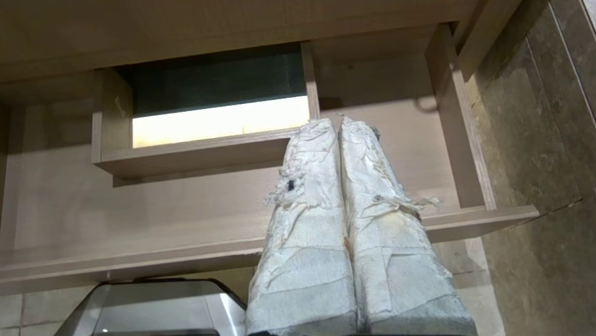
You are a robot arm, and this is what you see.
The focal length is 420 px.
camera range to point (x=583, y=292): 650 mm.
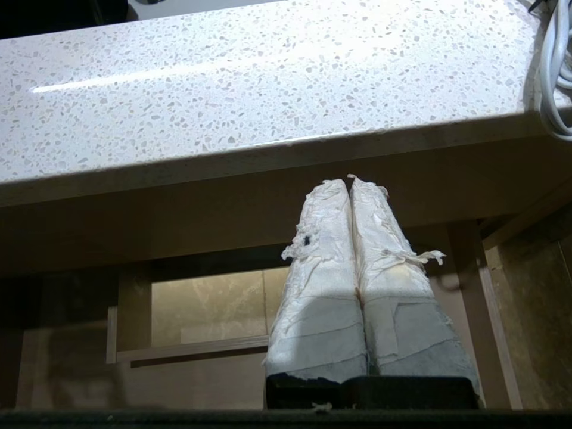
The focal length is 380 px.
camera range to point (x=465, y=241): 696 mm.
